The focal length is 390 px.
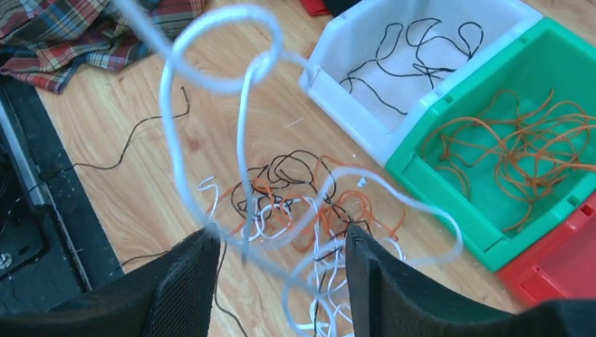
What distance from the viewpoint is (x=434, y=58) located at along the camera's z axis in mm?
418

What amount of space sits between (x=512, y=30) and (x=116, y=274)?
407 mm

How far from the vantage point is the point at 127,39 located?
1.505ft

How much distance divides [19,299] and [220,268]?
0.19 m

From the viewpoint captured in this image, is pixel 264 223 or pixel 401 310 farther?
pixel 264 223

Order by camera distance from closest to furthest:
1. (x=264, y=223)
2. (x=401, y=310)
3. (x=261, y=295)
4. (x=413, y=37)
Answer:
(x=401, y=310), (x=261, y=295), (x=264, y=223), (x=413, y=37)

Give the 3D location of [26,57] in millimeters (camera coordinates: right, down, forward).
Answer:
(-313, -128, 450)

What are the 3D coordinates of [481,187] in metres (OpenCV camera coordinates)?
(0.165, 0.018, 0.349)

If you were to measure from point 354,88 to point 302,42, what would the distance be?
3.50 inches

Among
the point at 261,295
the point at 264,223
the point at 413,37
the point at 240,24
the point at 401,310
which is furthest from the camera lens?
the point at 240,24

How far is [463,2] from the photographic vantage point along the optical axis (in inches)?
14.91

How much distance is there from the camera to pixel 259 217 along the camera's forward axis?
35.6 cm

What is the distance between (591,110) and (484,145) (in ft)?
0.29

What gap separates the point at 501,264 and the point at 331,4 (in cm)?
31.5

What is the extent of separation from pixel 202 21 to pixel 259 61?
3.65 inches

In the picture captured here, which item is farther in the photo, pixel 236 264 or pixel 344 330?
pixel 236 264

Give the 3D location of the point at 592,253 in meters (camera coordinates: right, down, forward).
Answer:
(0.245, 0.070, 0.317)

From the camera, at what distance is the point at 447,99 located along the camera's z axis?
0.30 m

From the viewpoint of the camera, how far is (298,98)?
1.356 feet

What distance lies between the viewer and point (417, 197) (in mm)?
323

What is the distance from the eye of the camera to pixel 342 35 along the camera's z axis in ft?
1.18

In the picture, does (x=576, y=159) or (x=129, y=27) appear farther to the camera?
(x=129, y=27)

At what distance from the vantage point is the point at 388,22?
1.287ft
